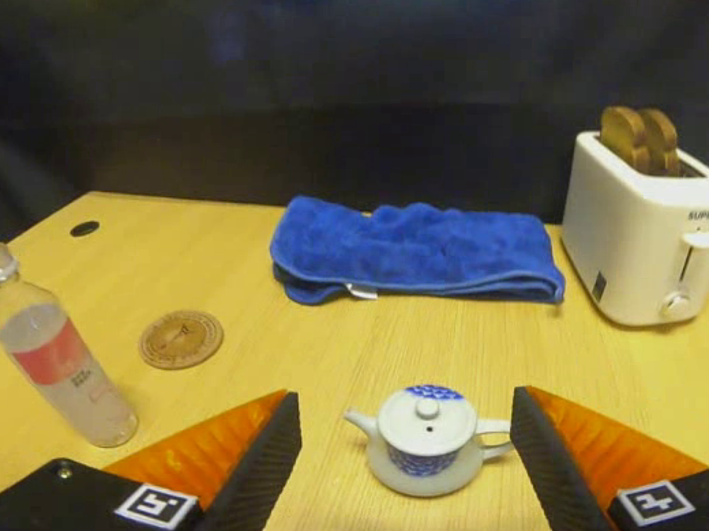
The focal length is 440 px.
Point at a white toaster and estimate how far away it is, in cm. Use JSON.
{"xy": [646, 223], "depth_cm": 33.9}
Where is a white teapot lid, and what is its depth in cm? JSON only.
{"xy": [428, 417], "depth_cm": 23.2}
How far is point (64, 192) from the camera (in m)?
0.712
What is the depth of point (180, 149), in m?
0.630
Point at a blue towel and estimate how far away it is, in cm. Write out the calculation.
Location: (409, 251)
Edges: (270, 250), (551, 250)
Apparent size = 551 − 270 = 281 px
True size ≈ 32.9 cm
Depth = focal length × true size ÷ apparent size = 440 × 32.9 ÷ 281 = 51.5 cm
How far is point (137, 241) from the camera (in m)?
0.567
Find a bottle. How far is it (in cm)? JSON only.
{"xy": [94, 410], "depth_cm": 22.9}
